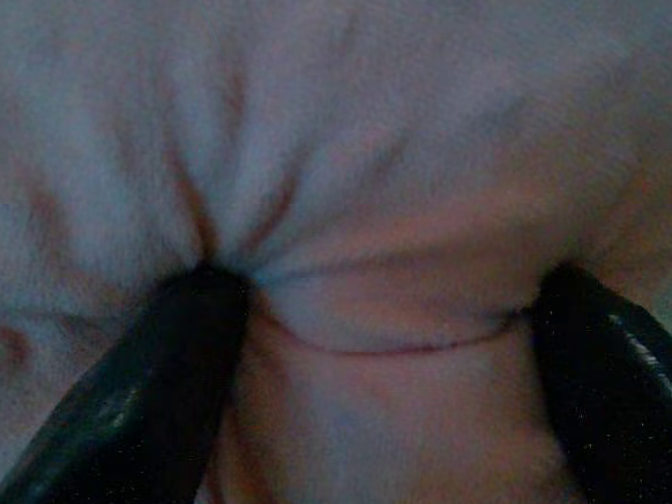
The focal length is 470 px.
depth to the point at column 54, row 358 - 0.08 metres
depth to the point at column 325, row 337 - 0.08 metres
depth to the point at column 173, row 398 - 0.07 metres
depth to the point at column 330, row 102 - 0.07 metres
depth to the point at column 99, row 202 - 0.07 metres
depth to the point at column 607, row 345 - 0.07 metres
